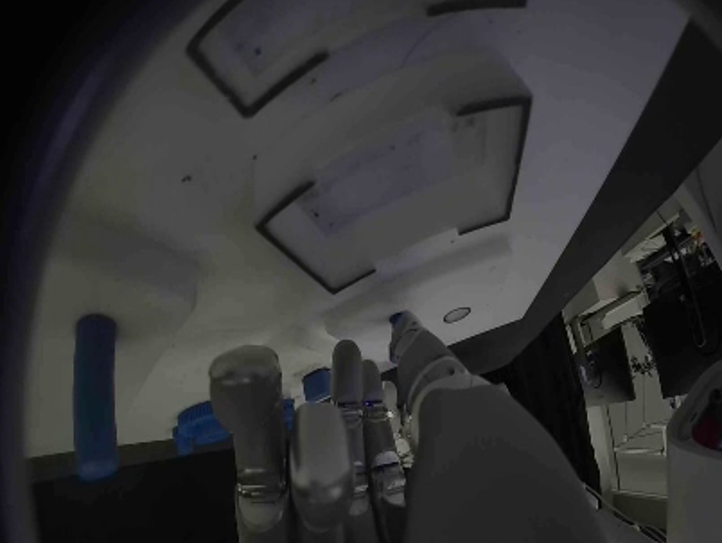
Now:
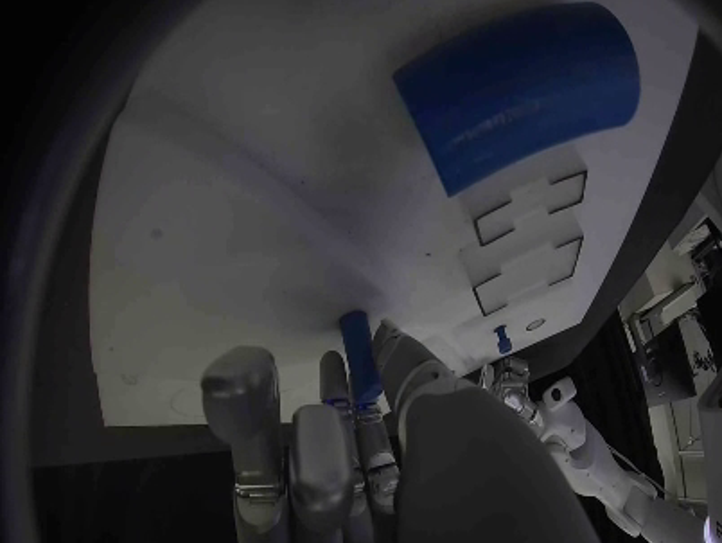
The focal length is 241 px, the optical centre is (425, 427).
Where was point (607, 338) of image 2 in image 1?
[549, 339]
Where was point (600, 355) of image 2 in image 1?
[541, 355]
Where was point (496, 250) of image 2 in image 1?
[302, 133]
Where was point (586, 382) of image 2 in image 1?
[525, 382]
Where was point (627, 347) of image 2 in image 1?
[568, 349]
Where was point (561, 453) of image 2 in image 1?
hidden
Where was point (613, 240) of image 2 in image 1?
[580, 190]
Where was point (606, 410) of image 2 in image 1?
[544, 410]
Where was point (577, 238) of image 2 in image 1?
[516, 116]
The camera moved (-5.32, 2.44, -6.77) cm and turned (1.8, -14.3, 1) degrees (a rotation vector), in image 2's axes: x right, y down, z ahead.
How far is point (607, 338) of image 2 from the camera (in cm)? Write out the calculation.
In image 1: (549, 339)
Lens distortion: too large to triangulate
Depth by eye ≈ 118.0 cm
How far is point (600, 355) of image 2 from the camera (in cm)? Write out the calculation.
In image 1: (541, 355)
Lens distortion: too large to triangulate
Depth by eye ≈ 119.6 cm
